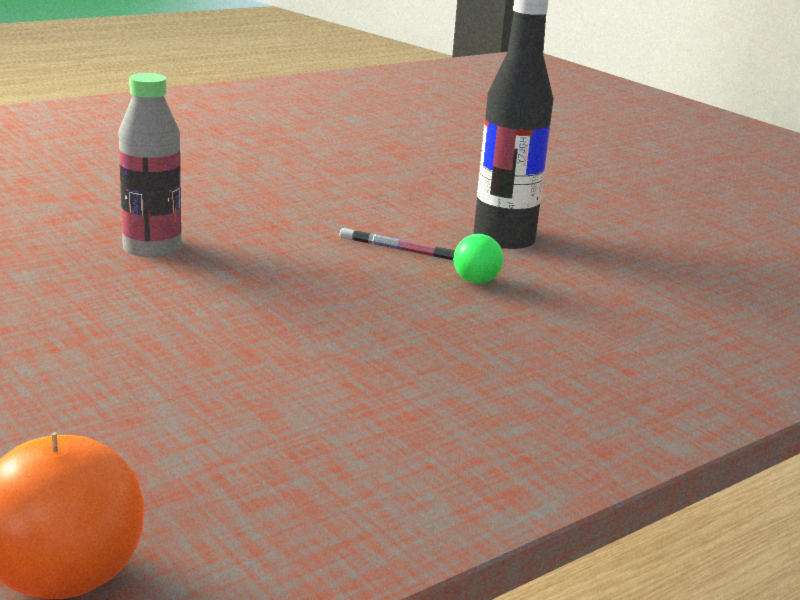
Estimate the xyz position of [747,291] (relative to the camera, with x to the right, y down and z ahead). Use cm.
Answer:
(30.9, -0.8, 100.0)

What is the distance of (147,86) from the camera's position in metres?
0.93

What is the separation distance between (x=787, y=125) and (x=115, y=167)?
328.6cm

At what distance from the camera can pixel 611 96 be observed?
1.62m

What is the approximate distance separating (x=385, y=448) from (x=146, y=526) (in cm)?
16.5

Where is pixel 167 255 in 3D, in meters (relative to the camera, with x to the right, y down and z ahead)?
(-0.203, -0.039, 0.984)

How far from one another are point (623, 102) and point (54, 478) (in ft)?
3.97

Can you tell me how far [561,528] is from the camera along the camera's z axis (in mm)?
659

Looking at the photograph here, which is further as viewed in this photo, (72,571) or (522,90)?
(522,90)

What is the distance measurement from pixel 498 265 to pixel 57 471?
0.49 m

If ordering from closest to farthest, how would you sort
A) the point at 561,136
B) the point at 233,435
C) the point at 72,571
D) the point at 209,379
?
the point at 72,571 → the point at 233,435 → the point at 209,379 → the point at 561,136

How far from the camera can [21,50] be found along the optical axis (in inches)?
179.08

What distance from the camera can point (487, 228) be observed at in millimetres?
1053

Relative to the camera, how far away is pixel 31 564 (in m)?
0.54

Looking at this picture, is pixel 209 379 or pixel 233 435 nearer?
pixel 233 435

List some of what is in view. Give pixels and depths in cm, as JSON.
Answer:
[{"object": "ball", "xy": [478, 258], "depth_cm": 94.8}]

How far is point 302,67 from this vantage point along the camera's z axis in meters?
4.61

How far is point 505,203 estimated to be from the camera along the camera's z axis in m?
1.04
